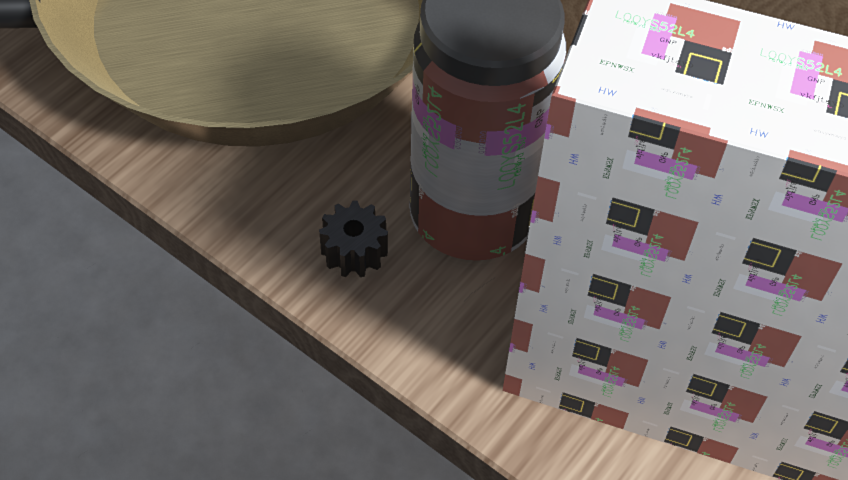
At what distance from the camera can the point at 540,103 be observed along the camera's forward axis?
522mm

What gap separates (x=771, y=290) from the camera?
44.3 cm

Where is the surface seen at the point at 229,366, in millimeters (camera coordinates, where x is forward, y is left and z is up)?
(1613, 256, -167)

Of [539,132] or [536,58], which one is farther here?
[539,132]

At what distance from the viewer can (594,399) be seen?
0.551m

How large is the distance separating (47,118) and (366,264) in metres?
0.198

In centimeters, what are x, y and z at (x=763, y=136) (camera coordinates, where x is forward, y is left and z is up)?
(39.1, -10.8, 3.3)

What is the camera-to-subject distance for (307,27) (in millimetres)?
697

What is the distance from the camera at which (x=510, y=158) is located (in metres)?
0.544

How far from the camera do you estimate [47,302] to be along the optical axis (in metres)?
1.662

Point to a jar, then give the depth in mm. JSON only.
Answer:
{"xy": [481, 120], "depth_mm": 519}

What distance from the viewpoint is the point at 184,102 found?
2.179ft

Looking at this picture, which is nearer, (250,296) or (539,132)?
(539,132)

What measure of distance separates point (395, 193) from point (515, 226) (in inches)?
2.99

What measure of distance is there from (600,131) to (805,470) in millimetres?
220

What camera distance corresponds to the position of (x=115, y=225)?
68.30 inches

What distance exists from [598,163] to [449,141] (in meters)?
0.129

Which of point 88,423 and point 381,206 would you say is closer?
point 381,206
